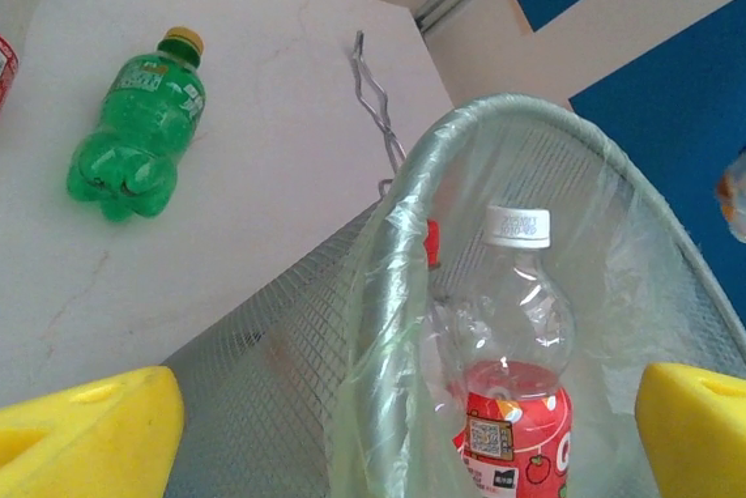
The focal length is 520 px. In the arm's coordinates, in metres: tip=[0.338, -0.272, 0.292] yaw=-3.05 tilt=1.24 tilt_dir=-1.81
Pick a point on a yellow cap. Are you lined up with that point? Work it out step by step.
Yellow cap: at (184, 34)
Where the gripper would land, going straight down: below the picture
Gap right in the picture ≈ -0.028 m
Gap up in the picture ≈ 0.317 m
Picture right, in the arm's axes = (cos(yaw), sin(yaw)) = (cos(-3.05), sin(-3.05)) = (-0.996, -0.091)
Picture up, in the arm's axes = (-sin(yaw), cos(yaw)) = (0.091, -0.996)
Move = gap right × picture right + gap up × picture up = -0.028 × (-0.996, -0.091) + 0.317 × (0.091, -0.996) = (0.057, -0.313) m
Target = tip + move = (0.338, -0.272) + (0.057, -0.313) = (0.395, -0.585) m
Distance to move = √(0.057² + (-0.313)²) = 0.318 m
Lined up (within 0.02 m)? 0.318 ≥ 0.02, so no
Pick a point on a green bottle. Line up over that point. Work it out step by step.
Green bottle: at (124, 167)
Where the gripper would land, going straight down: below the picture
Gap right in the picture ≈ -0.030 m
Gap up in the picture ≈ 0.174 m
Picture right, in the arm's axes = (cos(yaw), sin(yaw)) = (cos(-3.05), sin(-3.05)) = (-0.996, -0.091)
Picture up, in the arm's axes = (-sin(yaw), cos(yaw)) = (0.091, -0.996)
Move = gap right × picture right + gap up × picture up = -0.030 × (-0.996, -0.091) + 0.174 × (0.091, -0.996) = (0.046, -0.171) m
Target = tip + move = (0.338, -0.272) + (0.046, -0.171) = (0.384, -0.443) m
Distance to move = √(0.046² + (-0.171)²) = 0.177 m
Lined up already (within 0.02 m)? 0.177 ≥ 0.02, so no
